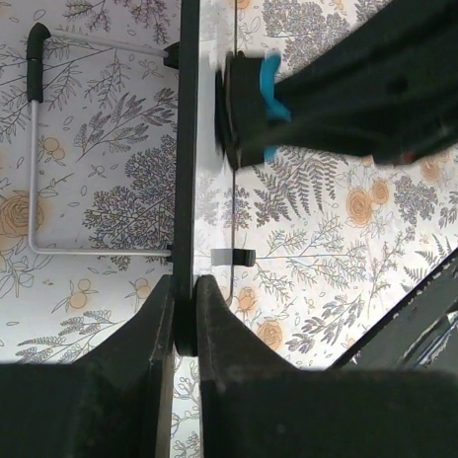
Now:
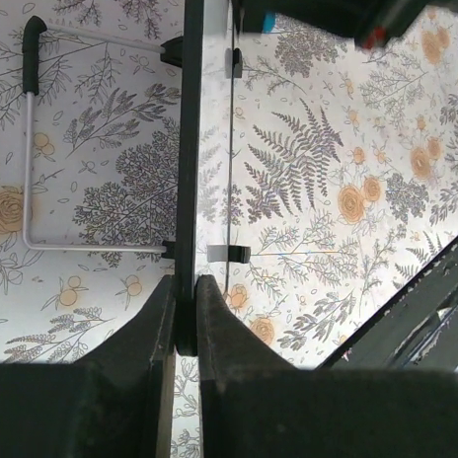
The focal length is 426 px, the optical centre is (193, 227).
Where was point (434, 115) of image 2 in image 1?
hidden
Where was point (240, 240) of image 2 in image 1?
[248, 243]
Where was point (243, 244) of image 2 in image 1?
[249, 247]
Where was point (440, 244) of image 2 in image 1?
[450, 246]
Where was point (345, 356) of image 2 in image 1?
[354, 359]
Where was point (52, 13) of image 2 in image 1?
[63, 19]
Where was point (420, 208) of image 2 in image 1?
[429, 211]
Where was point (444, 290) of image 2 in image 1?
[454, 293]
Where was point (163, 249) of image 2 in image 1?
[168, 252]
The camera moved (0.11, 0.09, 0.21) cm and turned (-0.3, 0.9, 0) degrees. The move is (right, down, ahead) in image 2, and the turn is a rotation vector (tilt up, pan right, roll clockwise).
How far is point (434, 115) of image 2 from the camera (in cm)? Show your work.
In image 1: hidden, so can't triangulate
Depth ≈ 54.4 cm
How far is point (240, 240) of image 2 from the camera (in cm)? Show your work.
In image 1: (248, 243)
Lens distortion: small
Without the rotation = (248, 243) rotated by (0.3, -0.9, 0) degrees = (241, 241)
Shift in x = 241 - 240 = 1 px, too small to triangulate
Depth ≈ 35.9 cm
